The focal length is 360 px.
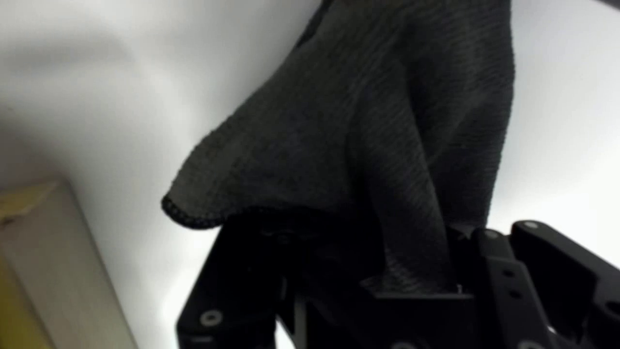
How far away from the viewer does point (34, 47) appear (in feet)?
0.412

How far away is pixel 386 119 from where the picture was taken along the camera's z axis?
11.4 centimetres

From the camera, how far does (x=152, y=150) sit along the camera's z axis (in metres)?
0.144

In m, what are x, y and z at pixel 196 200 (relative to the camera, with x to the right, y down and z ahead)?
(-0.036, 0.008, 0.111)

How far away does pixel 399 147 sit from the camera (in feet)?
0.381

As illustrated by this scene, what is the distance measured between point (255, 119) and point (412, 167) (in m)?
0.054

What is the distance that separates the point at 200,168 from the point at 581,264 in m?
0.119

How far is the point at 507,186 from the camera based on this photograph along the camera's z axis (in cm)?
17.8

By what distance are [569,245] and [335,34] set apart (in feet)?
0.337

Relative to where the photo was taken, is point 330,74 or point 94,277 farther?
point 94,277

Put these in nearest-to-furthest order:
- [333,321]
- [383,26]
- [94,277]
[333,321] → [383,26] → [94,277]

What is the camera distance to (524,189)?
0.180 meters

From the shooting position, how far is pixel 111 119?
138mm

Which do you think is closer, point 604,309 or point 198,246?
point 604,309

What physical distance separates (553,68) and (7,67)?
0.717ft

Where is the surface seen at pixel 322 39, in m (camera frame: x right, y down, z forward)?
(0.003, -0.041, 0.108)

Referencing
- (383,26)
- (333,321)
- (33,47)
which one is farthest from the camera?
(33,47)

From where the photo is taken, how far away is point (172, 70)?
0.136 meters

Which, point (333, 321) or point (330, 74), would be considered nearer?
point (333, 321)

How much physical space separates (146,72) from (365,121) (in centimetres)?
8.5

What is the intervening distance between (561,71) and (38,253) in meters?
0.220

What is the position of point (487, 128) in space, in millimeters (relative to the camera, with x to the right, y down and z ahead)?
(65, -18, 132)

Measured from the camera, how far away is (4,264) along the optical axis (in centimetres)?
10.5
